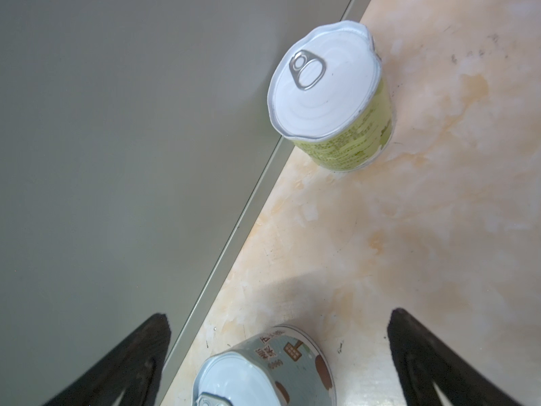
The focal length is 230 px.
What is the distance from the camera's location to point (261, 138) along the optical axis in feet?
0.606

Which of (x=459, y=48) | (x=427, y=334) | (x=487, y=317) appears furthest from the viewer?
(x=459, y=48)

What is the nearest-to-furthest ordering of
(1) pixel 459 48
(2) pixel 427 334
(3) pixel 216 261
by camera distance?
(2) pixel 427 334
(1) pixel 459 48
(3) pixel 216 261

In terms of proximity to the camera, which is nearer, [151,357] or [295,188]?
[151,357]

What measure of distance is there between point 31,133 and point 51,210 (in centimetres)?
3.5

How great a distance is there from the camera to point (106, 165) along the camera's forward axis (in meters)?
0.118

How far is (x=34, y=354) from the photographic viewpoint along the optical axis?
139 millimetres

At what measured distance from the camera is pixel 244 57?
5.61 inches

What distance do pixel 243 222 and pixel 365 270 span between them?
0.109 meters

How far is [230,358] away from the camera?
14.0 cm

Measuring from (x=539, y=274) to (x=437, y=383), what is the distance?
0.101 metres

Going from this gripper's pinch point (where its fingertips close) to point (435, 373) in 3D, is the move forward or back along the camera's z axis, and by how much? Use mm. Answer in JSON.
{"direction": "back", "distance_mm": 27}

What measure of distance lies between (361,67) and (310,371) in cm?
17.7

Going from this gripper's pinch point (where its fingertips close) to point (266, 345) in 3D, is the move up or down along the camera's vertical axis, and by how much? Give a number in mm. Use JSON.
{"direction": "down", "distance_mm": 41}

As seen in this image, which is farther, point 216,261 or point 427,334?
point 216,261

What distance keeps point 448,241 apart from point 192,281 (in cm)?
19.5

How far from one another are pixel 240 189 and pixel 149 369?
129mm

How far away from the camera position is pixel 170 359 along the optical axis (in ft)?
0.764

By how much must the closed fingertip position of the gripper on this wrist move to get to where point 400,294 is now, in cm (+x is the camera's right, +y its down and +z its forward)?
(8.2, 0.9, 5.1)

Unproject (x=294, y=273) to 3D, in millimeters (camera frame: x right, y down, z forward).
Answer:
(20, 55, 192)

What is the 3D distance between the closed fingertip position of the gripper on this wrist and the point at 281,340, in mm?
79

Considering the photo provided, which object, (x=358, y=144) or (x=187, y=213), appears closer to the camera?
(x=358, y=144)

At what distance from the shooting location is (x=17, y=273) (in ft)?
0.375

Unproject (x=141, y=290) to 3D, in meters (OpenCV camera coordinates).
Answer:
(-0.093, 0.059, 0.171)

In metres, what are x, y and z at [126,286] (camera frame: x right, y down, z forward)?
(-0.097, 0.052, 0.160)

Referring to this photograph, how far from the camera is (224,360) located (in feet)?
0.467

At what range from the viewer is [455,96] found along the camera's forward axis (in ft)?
0.478
